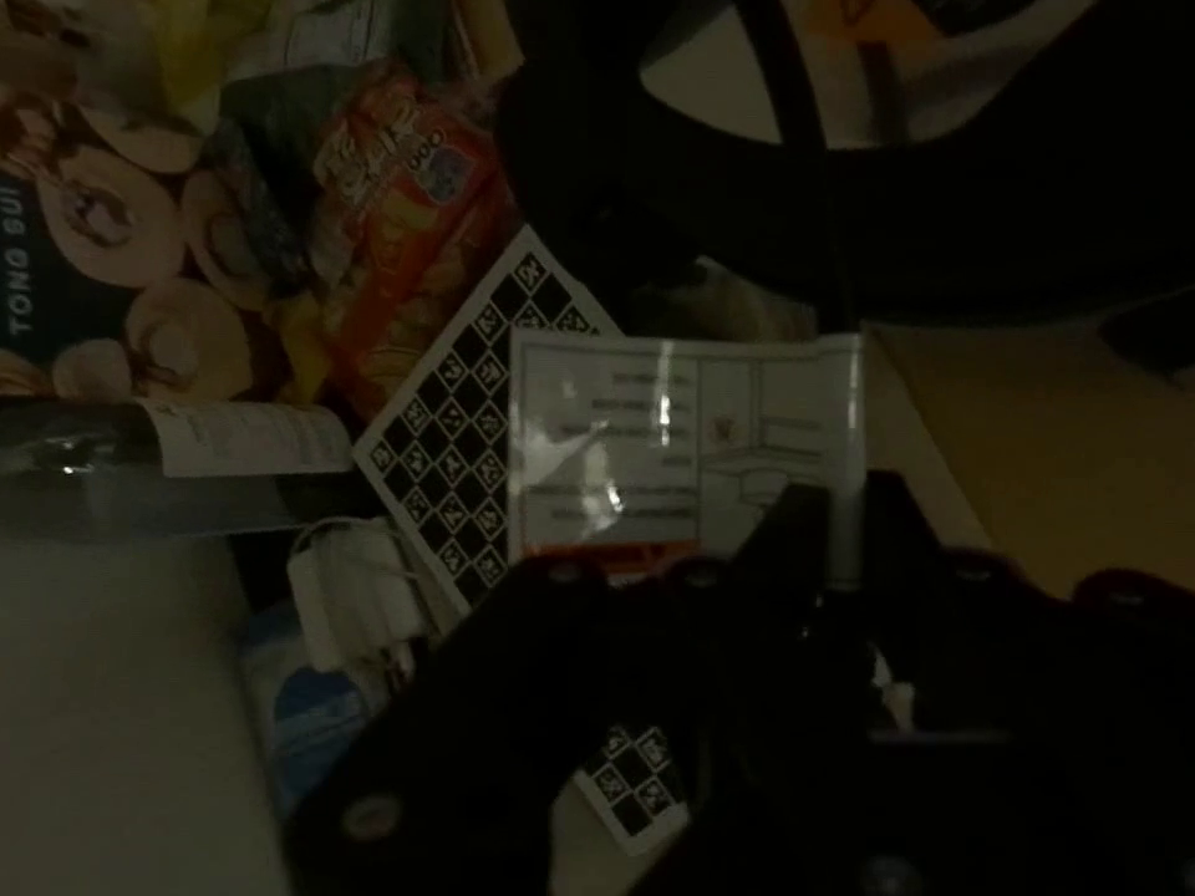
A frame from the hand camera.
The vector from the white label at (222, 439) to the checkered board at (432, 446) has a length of 115 millimetres.
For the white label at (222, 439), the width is 45 millimetres.
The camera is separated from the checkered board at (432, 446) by 546 millimetres.
